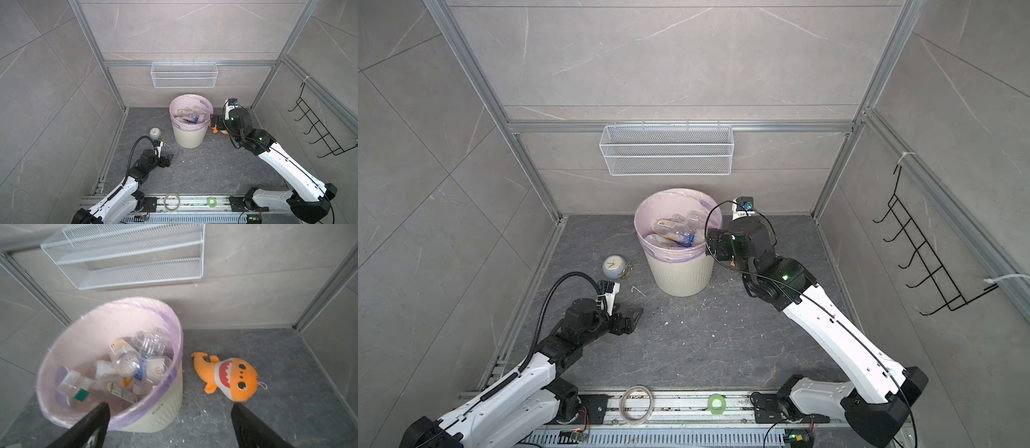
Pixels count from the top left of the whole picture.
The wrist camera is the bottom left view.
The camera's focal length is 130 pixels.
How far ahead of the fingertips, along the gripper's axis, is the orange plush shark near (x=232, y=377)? 21.0cm or so.
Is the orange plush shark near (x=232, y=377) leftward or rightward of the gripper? From what I can see, right.
